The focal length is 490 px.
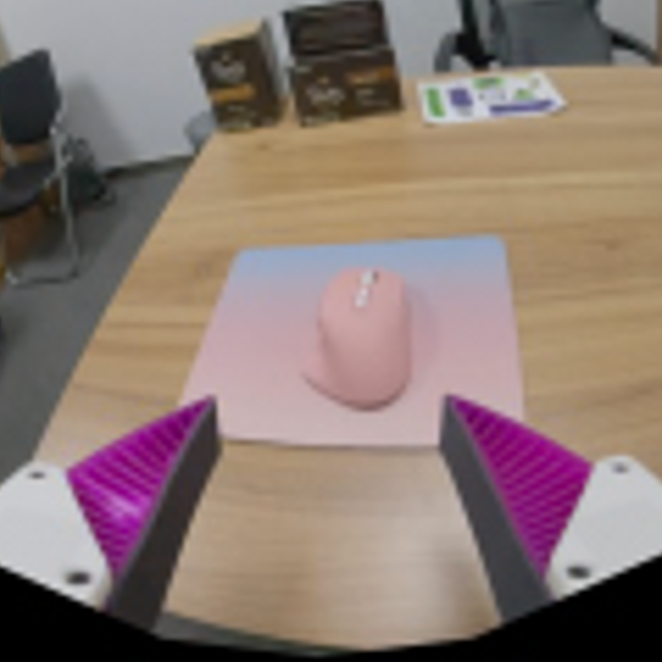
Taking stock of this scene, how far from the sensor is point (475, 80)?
25.22 inches

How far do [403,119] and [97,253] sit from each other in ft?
5.358

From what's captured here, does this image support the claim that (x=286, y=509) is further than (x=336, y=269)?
No

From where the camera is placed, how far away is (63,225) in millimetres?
2063

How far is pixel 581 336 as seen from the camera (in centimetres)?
34.4

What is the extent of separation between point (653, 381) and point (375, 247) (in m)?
0.279

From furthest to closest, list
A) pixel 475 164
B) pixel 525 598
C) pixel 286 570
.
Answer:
pixel 475 164 > pixel 286 570 > pixel 525 598

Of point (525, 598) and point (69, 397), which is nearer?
point (525, 598)

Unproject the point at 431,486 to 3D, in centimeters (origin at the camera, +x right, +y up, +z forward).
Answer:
(6.4, -10.4, 30.3)

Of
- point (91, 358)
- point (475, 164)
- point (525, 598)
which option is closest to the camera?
point (525, 598)

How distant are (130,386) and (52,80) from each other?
1830mm

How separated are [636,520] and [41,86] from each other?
2.187 metres

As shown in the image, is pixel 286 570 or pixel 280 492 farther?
pixel 280 492

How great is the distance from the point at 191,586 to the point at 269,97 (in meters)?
0.615

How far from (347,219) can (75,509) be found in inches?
17.28

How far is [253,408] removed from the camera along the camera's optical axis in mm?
367

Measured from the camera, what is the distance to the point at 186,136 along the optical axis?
2.031m

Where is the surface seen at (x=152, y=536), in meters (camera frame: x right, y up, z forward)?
(-0.038, -0.048, 0.097)

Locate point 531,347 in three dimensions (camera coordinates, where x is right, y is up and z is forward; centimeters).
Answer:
(15.1, -1.9, 35.0)

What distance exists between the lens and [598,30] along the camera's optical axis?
960 mm

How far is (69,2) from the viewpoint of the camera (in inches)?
60.00

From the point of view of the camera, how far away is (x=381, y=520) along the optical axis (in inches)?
11.62

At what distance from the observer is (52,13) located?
156.5 centimetres
